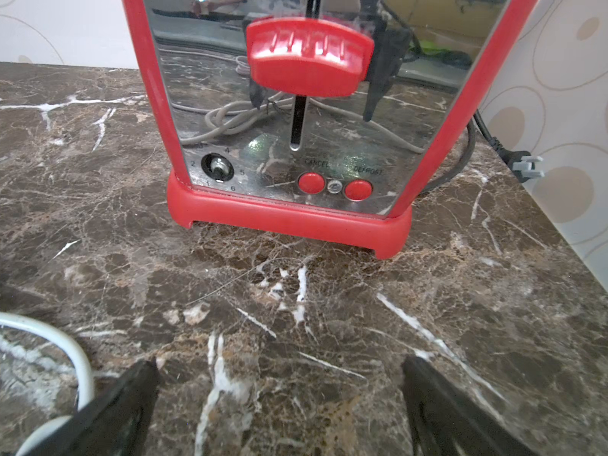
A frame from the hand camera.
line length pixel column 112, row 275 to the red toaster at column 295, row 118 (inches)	6.1
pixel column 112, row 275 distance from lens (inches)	6.4
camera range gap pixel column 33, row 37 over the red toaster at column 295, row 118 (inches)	7.5
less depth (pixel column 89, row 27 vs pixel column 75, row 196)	pixel column 75, row 196
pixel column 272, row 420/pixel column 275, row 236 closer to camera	pixel column 272, row 420
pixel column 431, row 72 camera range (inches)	4.1
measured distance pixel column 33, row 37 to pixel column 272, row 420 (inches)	20.6
